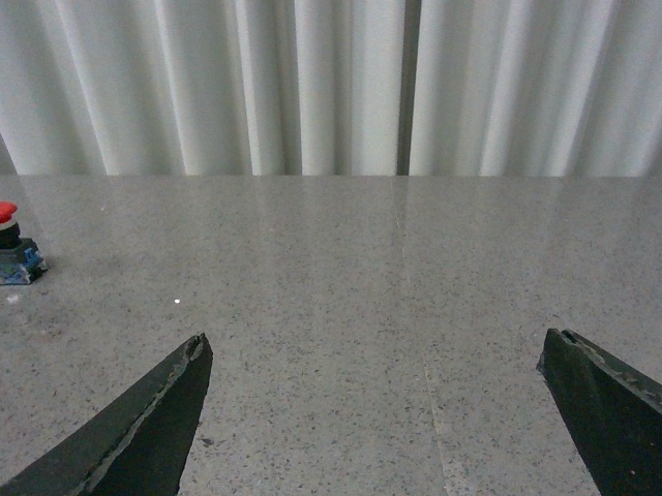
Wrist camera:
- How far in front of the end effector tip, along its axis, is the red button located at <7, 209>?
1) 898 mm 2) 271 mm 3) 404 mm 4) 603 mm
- 2
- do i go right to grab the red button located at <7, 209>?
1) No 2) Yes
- 1
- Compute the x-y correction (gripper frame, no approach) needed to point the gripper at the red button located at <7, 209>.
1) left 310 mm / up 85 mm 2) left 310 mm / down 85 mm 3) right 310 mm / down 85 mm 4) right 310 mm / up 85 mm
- 2
